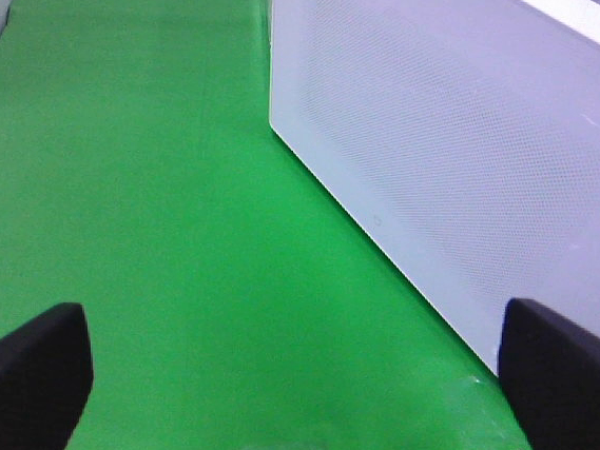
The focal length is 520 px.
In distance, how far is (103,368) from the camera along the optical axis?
15.36 inches

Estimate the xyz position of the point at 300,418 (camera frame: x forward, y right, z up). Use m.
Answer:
(0.374, 0.000, -0.136)

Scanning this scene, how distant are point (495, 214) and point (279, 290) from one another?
18.8cm

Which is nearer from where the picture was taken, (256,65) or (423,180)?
(423,180)

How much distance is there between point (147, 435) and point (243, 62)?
1.439 ft

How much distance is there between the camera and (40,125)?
0.55 m

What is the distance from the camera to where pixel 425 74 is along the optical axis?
1.071 feet

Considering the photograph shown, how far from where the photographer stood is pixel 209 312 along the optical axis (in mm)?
422

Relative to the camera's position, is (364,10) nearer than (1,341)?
No

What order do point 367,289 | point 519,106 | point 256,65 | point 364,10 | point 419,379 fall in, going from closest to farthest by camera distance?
point 519,106, point 364,10, point 419,379, point 367,289, point 256,65

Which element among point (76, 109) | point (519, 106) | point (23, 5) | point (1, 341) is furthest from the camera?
point (23, 5)

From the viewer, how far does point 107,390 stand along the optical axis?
0.38 meters

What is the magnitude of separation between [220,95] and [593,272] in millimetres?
434

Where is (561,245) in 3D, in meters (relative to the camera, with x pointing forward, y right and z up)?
(0.292, 0.145, -0.011)

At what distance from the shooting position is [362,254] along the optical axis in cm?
46.3

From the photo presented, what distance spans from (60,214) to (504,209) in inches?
14.85

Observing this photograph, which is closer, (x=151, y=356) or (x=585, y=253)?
(x=585, y=253)

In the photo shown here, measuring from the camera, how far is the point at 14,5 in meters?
0.69

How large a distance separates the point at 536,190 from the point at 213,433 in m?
0.26

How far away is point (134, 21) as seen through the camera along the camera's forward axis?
0.68 meters

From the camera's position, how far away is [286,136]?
1.727 feet

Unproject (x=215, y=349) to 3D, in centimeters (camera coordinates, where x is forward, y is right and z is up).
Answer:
(40.3, -6.4, -9.5)

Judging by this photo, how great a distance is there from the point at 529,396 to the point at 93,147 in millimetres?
509
